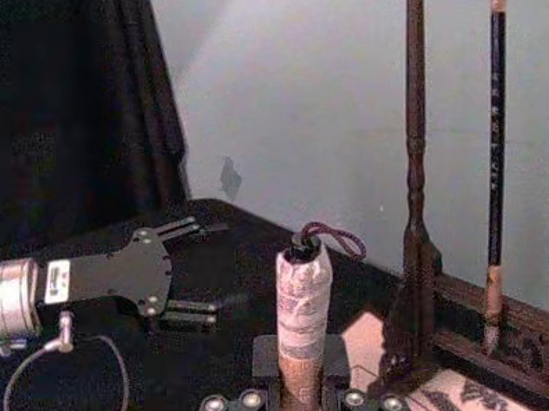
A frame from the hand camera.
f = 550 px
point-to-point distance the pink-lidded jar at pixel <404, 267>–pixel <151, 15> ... can't see any pink-lidded jar
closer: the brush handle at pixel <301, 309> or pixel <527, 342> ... the brush handle at pixel <301, 309>
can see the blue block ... NO
